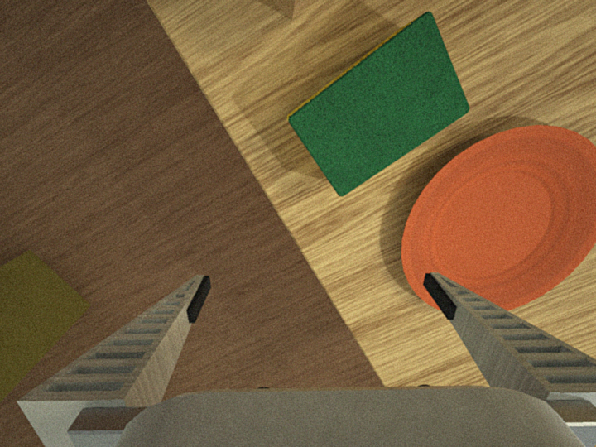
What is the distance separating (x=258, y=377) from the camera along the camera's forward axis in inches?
55.94

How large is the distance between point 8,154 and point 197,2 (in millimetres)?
1176

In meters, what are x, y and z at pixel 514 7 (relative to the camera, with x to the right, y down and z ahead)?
(0.150, -0.150, 0.191)

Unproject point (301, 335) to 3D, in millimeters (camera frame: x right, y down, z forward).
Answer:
(18, 539, 1324)

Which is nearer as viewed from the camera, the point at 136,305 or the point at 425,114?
the point at 425,114

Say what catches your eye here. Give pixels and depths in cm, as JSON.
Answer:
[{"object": "sponge", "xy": [382, 106], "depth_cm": 17.3}, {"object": "plate", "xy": [506, 216], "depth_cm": 25.1}]

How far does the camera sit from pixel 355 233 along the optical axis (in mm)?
254

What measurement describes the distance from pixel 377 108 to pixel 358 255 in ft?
0.45

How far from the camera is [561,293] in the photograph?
0.30m

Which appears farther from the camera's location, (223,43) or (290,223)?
(290,223)

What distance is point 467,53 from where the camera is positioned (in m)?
0.20

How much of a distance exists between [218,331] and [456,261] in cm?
123.3

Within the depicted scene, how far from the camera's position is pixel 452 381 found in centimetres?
34.4

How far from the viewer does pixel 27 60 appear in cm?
82.3

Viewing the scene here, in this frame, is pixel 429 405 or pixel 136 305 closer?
pixel 429 405

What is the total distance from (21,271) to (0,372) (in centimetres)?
34.0

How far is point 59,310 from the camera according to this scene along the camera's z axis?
1.05 m

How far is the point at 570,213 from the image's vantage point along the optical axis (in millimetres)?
248
